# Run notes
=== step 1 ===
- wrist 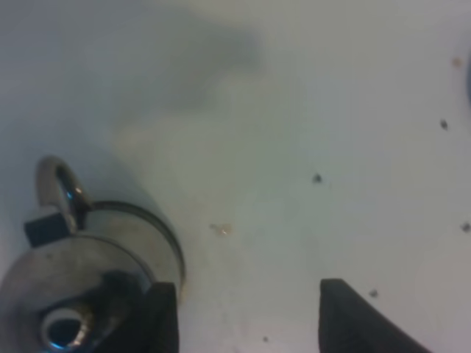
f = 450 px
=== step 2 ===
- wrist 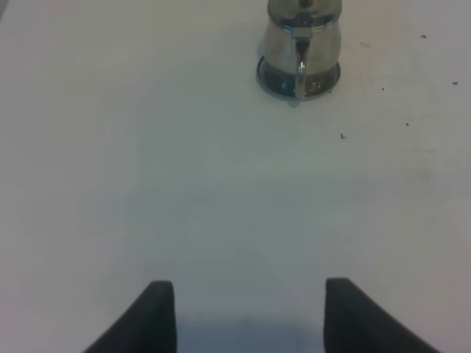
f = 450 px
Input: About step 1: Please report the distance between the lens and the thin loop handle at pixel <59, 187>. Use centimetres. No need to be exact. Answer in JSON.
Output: {"value_cm": 22}
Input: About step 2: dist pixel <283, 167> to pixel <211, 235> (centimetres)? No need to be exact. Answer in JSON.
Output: {"value_cm": 10}
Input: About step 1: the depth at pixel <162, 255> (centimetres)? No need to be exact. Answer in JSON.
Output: {"value_cm": 25}
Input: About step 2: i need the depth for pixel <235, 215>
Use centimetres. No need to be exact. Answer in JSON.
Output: {"value_cm": 40}
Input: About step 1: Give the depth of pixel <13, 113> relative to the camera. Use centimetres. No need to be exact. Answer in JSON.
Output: {"value_cm": 27}
